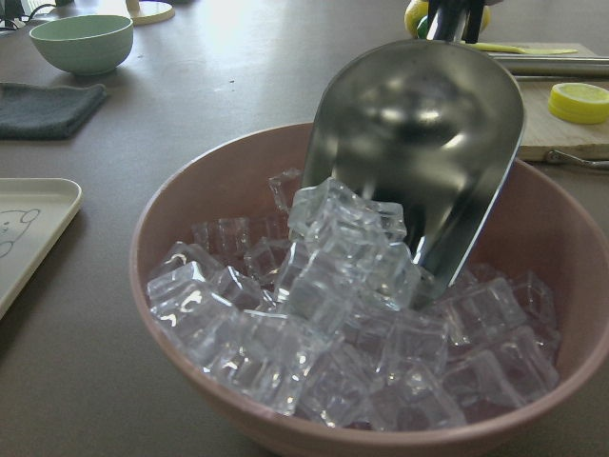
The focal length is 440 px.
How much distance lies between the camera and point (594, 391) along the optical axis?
234mm

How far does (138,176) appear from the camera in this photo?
40.8 centimetres

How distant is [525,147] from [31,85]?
610 millimetres

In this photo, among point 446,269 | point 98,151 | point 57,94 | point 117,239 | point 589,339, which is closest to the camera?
point 589,339

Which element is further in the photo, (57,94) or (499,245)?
(57,94)

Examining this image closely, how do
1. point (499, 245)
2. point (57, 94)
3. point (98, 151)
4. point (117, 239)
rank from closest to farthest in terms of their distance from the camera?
point (499, 245)
point (117, 239)
point (98, 151)
point (57, 94)

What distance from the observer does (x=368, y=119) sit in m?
0.221

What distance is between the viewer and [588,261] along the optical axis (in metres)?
0.186

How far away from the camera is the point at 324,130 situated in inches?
8.87

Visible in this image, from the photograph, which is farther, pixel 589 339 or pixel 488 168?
pixel 488 168

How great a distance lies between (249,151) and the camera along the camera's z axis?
258 mm

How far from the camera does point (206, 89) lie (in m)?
0.572

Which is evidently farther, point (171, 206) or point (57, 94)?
point (57, 94)

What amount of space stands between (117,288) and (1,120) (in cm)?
31.4

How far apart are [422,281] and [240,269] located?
103 mm

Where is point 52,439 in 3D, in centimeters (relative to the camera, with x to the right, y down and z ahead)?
(-12.5, 10.3, 21.7)

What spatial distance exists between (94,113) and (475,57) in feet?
1.478

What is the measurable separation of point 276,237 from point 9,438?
169 millimetres

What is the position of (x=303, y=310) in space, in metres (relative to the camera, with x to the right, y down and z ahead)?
(-0.001, 0.031, 0.172)

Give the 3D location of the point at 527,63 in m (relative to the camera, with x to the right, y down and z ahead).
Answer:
(0.268, -0.202, 0.531)

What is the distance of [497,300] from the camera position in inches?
7.85

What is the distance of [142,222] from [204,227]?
0.166 ft

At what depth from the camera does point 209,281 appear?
0.199 meters
